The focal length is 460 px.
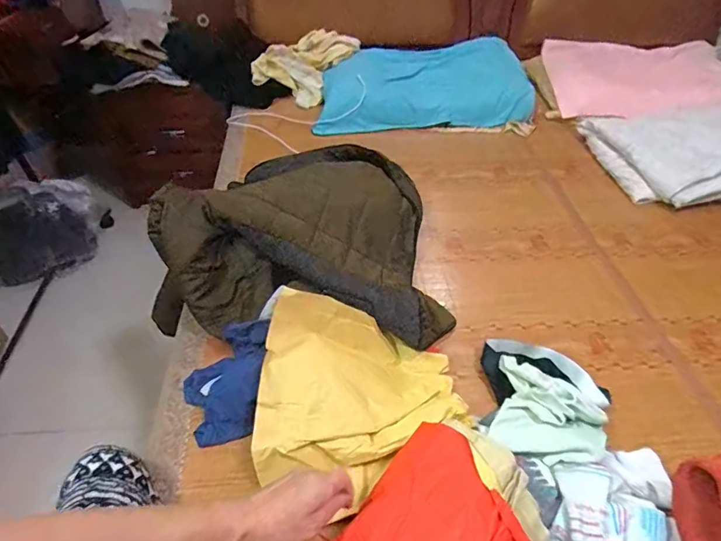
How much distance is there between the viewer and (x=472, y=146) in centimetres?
133.5

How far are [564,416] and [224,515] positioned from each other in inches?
17.88

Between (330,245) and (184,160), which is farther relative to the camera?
(184,160)

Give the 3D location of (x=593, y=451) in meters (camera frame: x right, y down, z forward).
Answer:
(0.306, 0.237, 0.602)

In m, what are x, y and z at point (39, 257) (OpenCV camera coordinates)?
(-1.013, -0.041, 1.448)

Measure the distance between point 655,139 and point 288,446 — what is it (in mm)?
1236

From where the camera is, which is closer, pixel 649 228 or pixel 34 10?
pixel 649 228

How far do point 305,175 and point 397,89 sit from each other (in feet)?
1.955

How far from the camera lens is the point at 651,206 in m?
1.134

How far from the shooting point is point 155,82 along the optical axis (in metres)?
1.416

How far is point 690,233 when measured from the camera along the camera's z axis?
105.9cm

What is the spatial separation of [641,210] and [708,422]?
58.0 centimetres

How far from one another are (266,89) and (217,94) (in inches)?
6.42

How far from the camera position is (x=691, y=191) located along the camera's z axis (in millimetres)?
1110

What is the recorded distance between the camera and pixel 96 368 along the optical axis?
1.167 meters

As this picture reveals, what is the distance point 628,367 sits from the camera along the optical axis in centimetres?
80.2

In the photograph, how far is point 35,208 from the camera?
1356mm

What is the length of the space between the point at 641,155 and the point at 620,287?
49.0 centimetres

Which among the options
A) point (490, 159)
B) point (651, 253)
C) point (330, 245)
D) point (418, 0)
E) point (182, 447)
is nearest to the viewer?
point (182, 447)

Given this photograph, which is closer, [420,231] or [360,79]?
[420,231]

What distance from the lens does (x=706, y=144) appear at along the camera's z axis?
121.2 cm

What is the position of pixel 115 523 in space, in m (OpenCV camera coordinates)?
(-0.200, 0.207, 0.375)

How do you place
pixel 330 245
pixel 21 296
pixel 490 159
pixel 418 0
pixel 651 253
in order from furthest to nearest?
pixel 418 0
pixel 21 296
pixel 490 159
pixel 651 253
pixel 330 245
